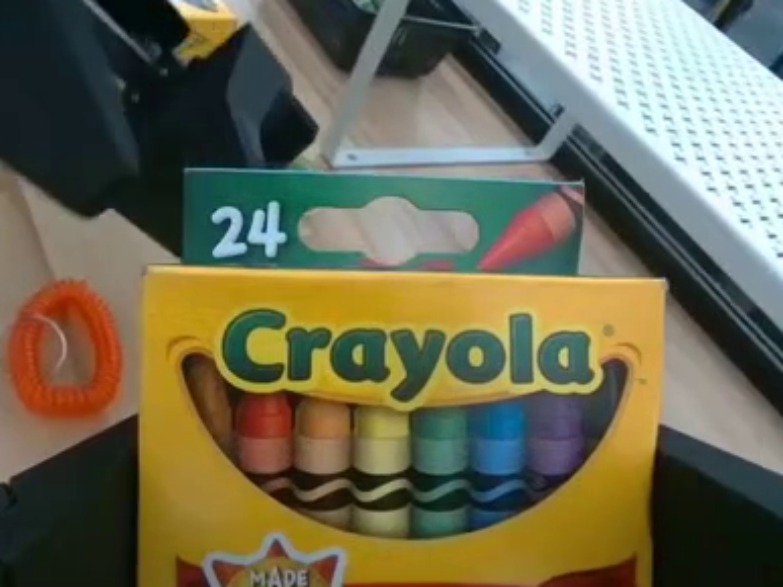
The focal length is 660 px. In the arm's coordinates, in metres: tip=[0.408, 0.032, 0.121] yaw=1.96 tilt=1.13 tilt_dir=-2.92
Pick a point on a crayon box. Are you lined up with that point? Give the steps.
Crayon box: pixel (399, 456)
Where the gripper would land if lowered vertically: (399, 428)
Gap right in the picture ≈ -0.009 m
Gap up in the picture ≈ -0.017 m
Picture right, in the arm's axes = (cos(yaw), sin(yaw)) = (cos(1.96), sin(1.96)) = (-0.379, 0.925)
Picture up, in the arm's axes = (-sin(yaw), cos(yaw)) = (-0.925, -0.379)
Move = gap right × picture right + gap up × picture up = -0.009 × (-0.379, 0.925) + (-0.017) × (-0.925, -0.379) = (0.019, -0.002) m
Target = tip + move = (0.408, 0.032) + (0.019, -0.002) = (0.427, 0.030) m
Length of the move = √(0.019² + (-0.002)²) = 0.019 m
Lined up (within 0.02 m)? 0.019 < 0.02, so yes
